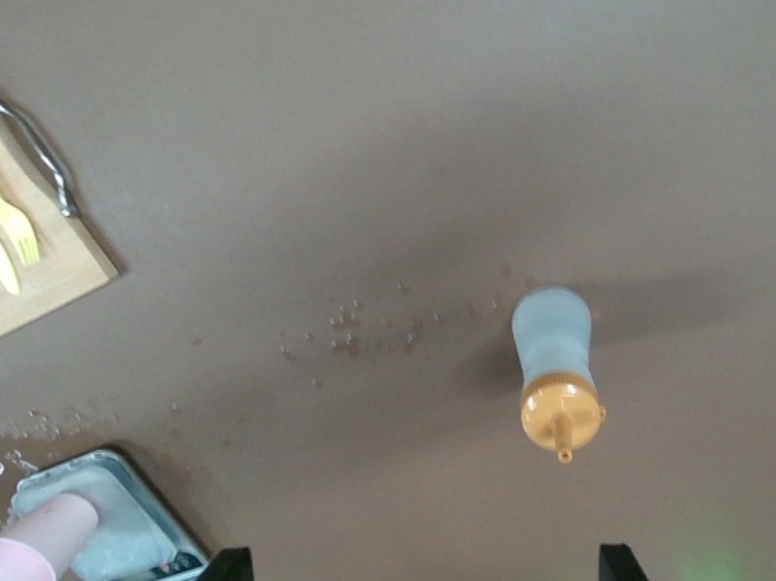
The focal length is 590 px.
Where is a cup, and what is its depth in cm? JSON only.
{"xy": [26, 557], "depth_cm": 55.7}
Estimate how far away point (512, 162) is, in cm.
47.4
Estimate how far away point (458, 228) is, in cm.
50.3
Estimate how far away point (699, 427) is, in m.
0.57
